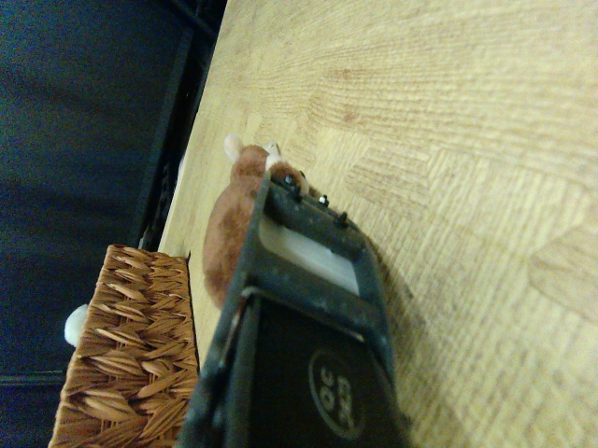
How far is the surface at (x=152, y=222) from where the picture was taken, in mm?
691
